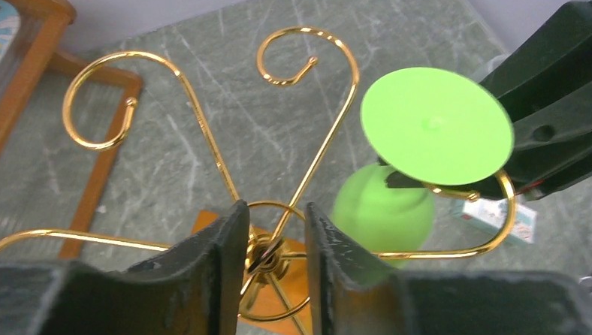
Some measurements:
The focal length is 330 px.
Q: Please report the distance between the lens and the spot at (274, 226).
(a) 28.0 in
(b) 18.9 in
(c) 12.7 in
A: b
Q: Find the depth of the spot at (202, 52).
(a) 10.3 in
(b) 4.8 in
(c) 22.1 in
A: c
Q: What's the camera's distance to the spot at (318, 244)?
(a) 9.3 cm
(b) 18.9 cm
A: a
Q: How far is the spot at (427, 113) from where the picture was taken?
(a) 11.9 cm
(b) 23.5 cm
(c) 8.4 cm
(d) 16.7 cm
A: d
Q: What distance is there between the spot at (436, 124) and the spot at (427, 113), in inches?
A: 0.3 in
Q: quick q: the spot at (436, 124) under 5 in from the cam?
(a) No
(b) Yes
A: a
